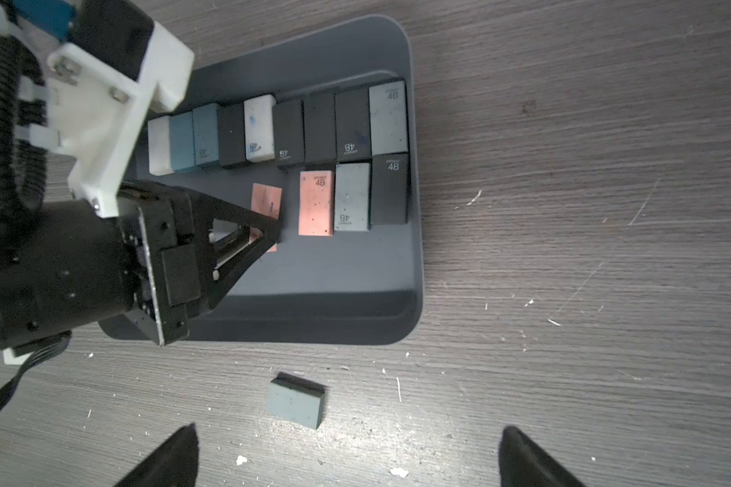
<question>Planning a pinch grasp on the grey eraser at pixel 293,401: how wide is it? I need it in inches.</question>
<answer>1.1</answer>
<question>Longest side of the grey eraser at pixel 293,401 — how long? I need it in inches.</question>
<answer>1.8</answer>
